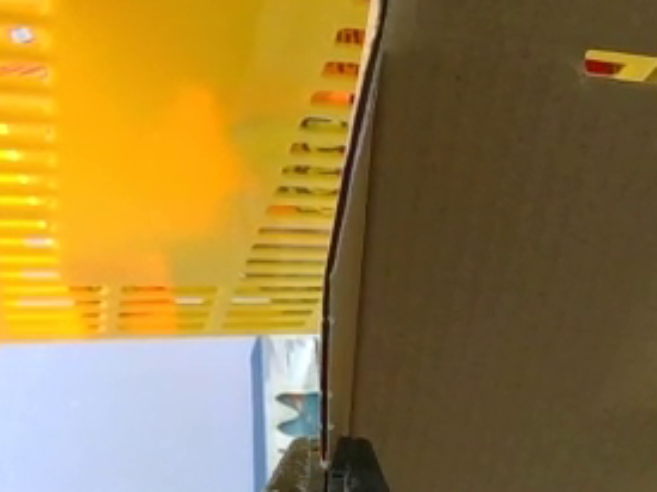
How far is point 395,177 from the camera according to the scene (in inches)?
5.46

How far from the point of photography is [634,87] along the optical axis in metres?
0.134

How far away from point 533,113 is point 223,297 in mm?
307

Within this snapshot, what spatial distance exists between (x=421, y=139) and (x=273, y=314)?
0.326 meters

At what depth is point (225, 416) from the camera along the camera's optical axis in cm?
85.4

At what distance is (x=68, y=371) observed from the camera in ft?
2.747

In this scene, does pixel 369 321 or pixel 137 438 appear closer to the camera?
pixel 369 321

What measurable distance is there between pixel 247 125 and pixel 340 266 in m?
0.167

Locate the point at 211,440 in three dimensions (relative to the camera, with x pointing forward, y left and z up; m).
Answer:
(0.841, 0.106, -0.176)

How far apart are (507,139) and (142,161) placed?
199 millimetres

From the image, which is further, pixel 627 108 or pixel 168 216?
pixel 168 216

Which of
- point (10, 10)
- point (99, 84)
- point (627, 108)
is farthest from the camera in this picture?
point (99, 84)

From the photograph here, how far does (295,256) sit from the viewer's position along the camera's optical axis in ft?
1.302

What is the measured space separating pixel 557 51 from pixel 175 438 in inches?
29.60

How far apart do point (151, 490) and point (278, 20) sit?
634mm

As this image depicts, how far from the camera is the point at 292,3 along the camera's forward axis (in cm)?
25.1

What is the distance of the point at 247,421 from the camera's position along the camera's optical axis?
856 millimetres

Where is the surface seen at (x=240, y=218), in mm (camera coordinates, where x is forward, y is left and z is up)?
(359, 33, 10)

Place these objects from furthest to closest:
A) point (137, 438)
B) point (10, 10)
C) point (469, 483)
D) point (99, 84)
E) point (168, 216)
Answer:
point (137, 438), point (168, 216), point (99, 84), point (10, 10), point (469, 483)

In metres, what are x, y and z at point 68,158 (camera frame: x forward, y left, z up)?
(0.310, 0.084, 0.027)

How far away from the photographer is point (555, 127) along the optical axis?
0.449 ft

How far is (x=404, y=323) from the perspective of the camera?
154mm

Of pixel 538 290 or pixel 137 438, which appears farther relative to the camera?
pixel 137 438
